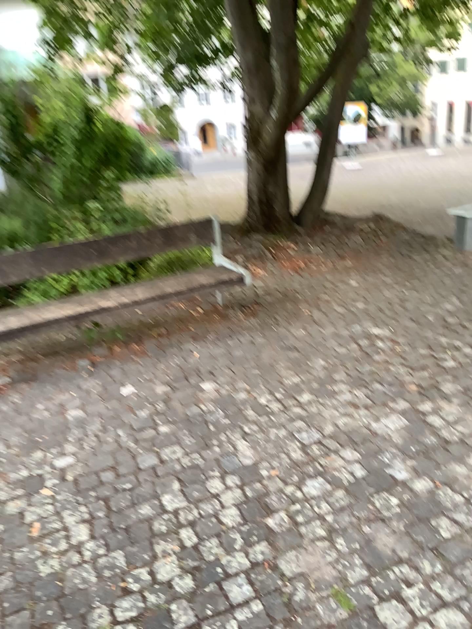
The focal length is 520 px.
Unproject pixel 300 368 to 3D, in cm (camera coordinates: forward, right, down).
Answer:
(315, 38, 34)

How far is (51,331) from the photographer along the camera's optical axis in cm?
398

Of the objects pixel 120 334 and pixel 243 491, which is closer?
pixel 243 491

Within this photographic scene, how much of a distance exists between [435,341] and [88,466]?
224 cm

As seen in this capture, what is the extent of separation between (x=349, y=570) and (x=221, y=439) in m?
0.92

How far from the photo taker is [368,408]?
267cm

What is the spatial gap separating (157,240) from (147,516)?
2.37m

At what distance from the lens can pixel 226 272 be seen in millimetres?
3922

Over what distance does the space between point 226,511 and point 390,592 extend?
2.21ft

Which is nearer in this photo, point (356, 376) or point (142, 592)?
point (142, 592)

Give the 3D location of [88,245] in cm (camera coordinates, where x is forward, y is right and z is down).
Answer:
(382, -108, -49)

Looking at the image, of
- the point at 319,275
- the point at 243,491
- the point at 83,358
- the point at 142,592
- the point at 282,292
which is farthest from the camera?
the point at 319,275

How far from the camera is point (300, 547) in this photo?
186 centimetres

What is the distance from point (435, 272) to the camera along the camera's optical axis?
4.74 m

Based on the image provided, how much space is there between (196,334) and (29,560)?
210 cm

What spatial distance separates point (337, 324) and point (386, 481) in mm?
1739

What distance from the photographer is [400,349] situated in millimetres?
3297

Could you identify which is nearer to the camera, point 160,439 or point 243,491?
point 243,491

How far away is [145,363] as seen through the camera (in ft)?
11.1

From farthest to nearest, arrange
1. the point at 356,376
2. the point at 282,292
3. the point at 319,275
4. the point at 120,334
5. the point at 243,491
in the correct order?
the point at 319,275 > the point at 282,292 > the point at 120,334 > the point at 356,376 > the point at 243,491

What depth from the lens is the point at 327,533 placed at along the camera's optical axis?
75.2 inches

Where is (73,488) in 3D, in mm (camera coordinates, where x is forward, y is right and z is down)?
(2256, -703, 760)

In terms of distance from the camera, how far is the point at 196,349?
11.7ft
